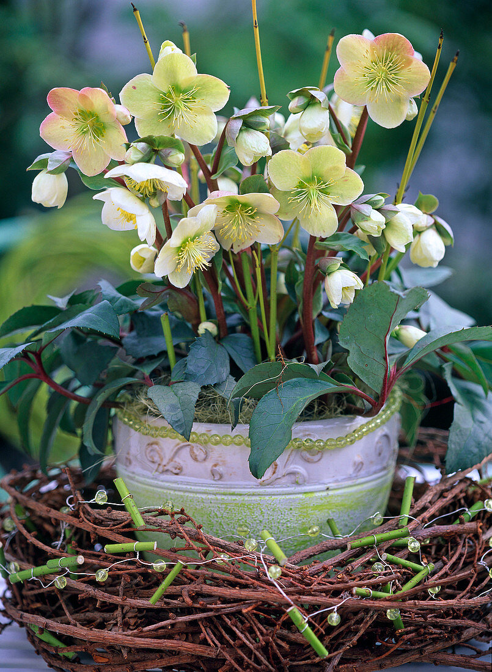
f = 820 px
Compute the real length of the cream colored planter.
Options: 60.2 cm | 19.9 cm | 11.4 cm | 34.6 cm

19.9 cm

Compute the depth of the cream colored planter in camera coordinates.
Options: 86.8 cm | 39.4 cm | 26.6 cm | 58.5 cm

58.5 cm

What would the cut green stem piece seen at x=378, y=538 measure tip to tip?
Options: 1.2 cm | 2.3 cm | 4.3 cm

4.3 cm

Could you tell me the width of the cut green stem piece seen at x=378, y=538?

0.6 cm

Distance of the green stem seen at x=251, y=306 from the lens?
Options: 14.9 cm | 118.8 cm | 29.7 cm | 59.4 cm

59.4 cm

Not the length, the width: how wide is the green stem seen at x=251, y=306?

0.5 cm

